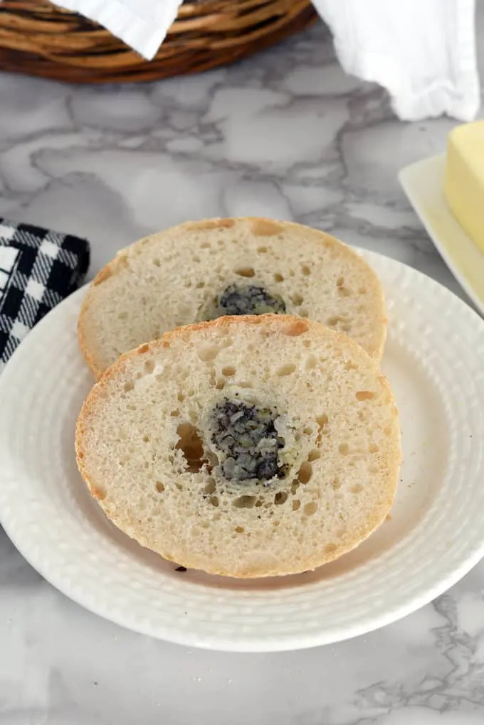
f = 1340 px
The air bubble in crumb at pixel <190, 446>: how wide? About 0.3 in
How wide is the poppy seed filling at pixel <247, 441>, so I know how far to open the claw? About 0.8 in
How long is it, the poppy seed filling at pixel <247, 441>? About 1.3 in
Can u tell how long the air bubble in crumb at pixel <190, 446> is About 0.7 in
